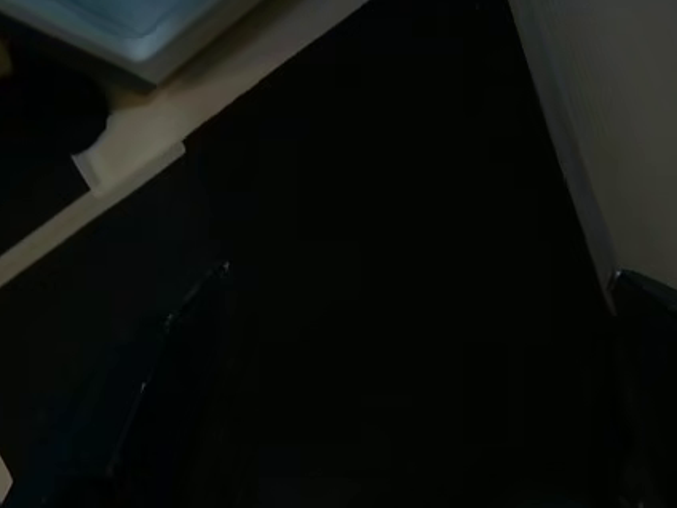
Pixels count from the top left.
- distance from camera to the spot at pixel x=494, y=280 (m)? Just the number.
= 0.434
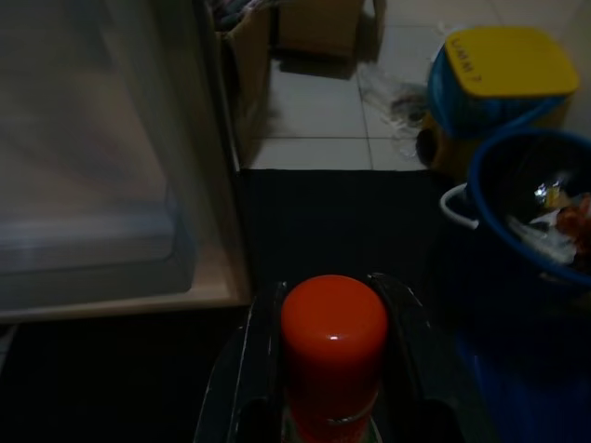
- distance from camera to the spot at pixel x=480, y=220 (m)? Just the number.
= 0.462
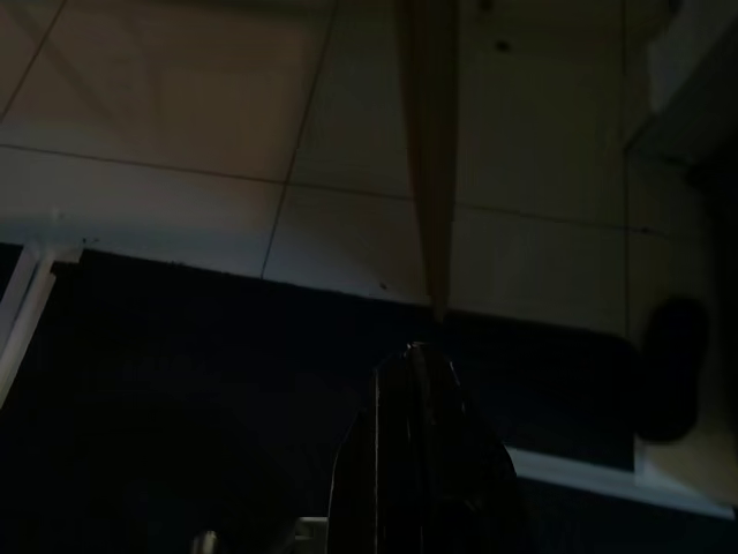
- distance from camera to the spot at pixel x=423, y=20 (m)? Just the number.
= 0.202
